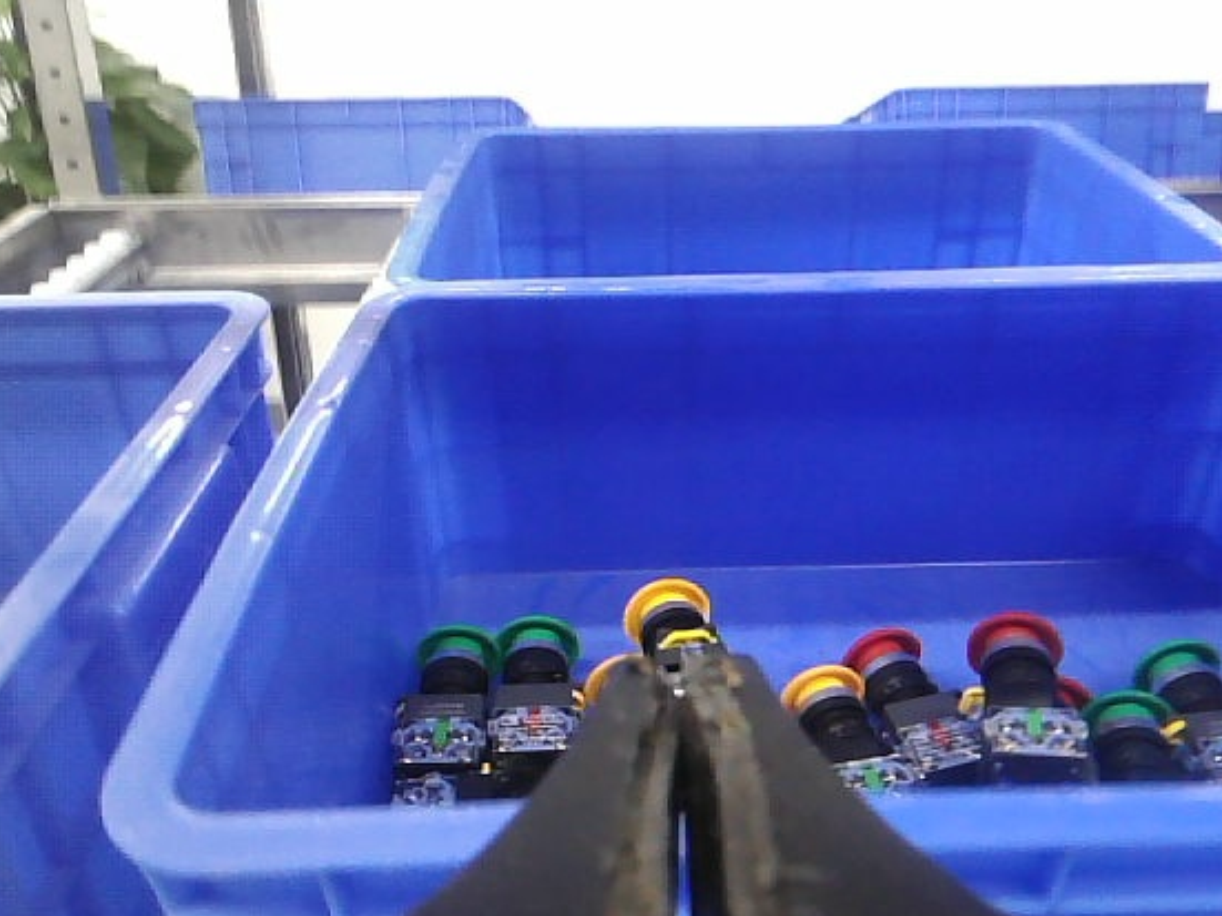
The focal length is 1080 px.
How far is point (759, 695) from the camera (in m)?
0.11
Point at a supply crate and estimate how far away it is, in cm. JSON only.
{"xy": [537, 205], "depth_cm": 80.7}
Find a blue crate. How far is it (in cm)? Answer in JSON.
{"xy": [114, 409], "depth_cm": 51.9}
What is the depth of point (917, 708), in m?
0.46
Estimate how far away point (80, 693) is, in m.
0.33
